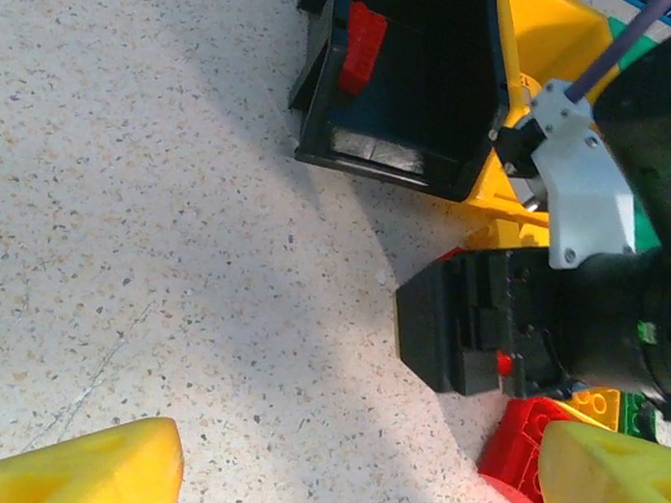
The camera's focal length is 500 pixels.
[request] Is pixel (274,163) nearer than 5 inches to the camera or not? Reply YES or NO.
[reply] NO
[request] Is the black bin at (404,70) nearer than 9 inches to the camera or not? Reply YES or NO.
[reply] NO
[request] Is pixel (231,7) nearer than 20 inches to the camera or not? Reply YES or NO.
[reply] YES
